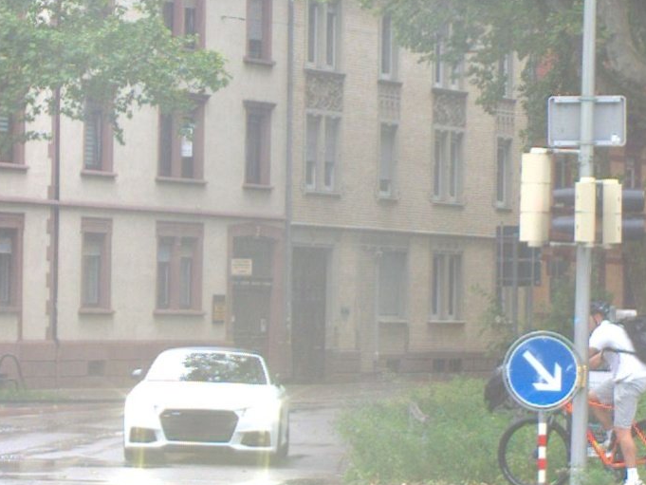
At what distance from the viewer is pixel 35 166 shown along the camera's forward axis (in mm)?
75331

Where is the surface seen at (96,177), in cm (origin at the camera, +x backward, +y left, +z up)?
(-7780, 542, 156)

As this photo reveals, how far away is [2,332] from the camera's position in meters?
74.3

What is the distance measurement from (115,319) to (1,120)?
6614 mm

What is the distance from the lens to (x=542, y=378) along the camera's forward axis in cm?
2775

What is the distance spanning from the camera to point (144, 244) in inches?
3146

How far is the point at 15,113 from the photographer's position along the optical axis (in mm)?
67988

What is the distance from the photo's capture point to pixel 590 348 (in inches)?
1091

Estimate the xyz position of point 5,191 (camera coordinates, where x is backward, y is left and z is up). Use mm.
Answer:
(-74242, 7273, 1168)

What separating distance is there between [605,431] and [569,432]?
31cm

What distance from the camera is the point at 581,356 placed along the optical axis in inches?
1092

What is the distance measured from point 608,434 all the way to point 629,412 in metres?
0.95

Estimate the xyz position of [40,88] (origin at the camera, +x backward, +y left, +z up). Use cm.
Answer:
(-6349, 553, 299)

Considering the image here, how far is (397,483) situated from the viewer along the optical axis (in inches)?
1265

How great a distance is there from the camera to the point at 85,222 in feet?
254

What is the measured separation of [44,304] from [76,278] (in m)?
1.29

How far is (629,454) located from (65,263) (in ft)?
153

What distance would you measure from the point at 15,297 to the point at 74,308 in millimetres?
2170
